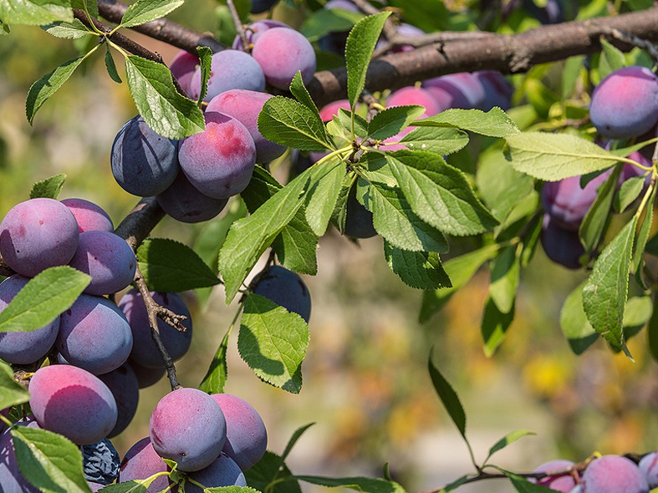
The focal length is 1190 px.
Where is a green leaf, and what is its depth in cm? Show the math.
Pixel: (260, 231)
Endpoints: (223, 278), (322, 163)
Size in pixels = √((322 − 223)² + (278 − 163)²) = 152 px
True size ≈ 6.2 cm
Distance = focal length × true size ÷ size in pixels = 1190 × 6.2 ÷ 152 = 48.5 cm
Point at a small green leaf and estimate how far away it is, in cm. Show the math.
Pixel: (609, 287)
Endpoints: (603, 337), (629, 221)
Size in pixels = √((629 − 603)² + (337 − 221)²) = 119 px
True size ≈ 5.6 cm
Distance = focal length × true size ÷ size in pixels = 1190 × 5.6 ÷ 119 = 56.0 cm
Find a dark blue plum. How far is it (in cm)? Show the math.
Pixel: (72, 404)
Endpoints: (31, 378), (111, 428)
Size in pixels = √((111 − 31)² + (428 − 378)²) = 94 px
True size ≈ 3.7 cm
Distance = focal length × true size ÷ size in pixels = 1190 × 3.7 ÷ 94 = 46.8 cm
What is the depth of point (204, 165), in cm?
51.5
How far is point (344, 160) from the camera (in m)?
0.50
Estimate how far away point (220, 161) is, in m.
0.51
